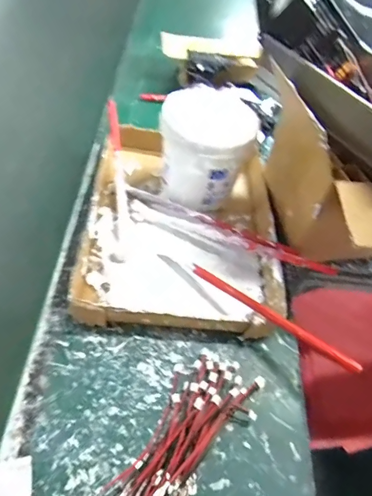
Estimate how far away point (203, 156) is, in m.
0.49
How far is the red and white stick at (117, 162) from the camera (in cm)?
57.1
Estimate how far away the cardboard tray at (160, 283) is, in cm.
54.3
